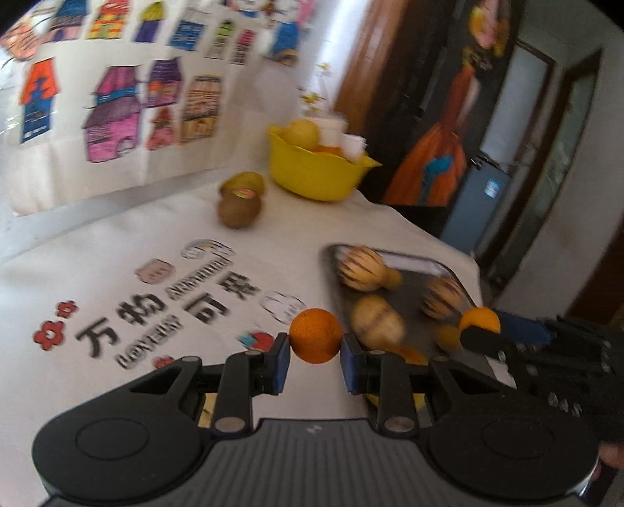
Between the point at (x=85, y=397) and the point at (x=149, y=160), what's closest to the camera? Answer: the point at (x=85, y=397)
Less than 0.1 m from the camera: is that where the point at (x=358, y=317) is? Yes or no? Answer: no
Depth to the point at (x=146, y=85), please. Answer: 0.238 m
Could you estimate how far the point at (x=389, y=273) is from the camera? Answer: 0.328 m
